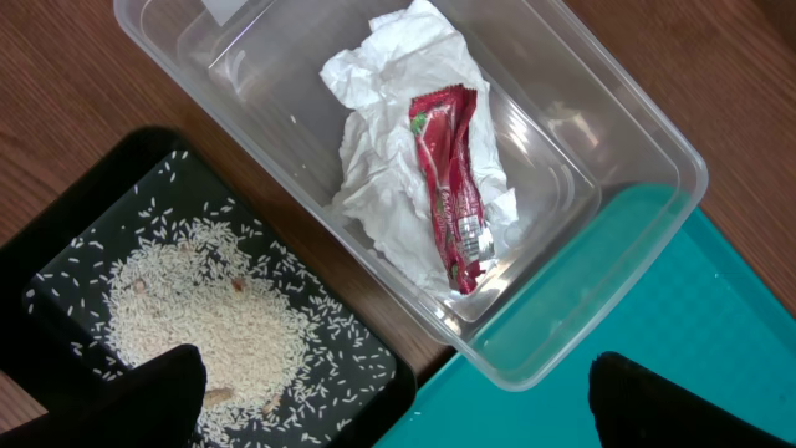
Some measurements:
how should u move the fingers to reach the white napkin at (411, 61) (side, height, depth)
(in cm) Return JSON. Positive means left and down and forward.
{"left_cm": -0.8, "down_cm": -5.1, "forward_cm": 24.0}

Give me the depth of the red sauce packet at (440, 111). (in cm) Return JSON.
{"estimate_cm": 27.3}

lateral offset of the red sauce packet from the gripper fingers, in cm? Return JSON. Positive means left.
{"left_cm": -2.8}

What distance is the black tray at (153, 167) from the camera at, in cm? Return JSON.
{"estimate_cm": 30.2}

